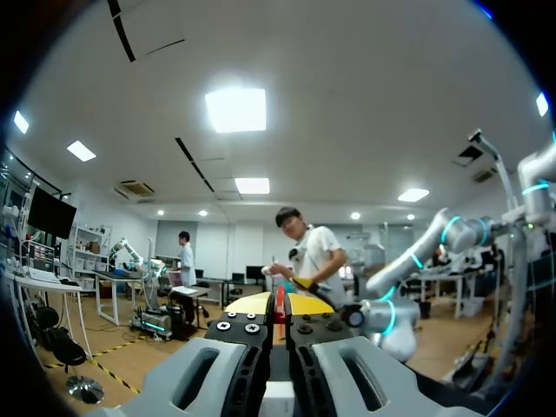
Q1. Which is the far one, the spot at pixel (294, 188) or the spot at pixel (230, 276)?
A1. spot at pixel (230, 276)

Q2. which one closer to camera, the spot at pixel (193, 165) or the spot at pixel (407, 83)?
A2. spot at pixel (407, 83)

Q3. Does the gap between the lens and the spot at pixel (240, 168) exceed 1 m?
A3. Yes

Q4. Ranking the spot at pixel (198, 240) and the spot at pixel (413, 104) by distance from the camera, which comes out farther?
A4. spot at pixel (198, 240)

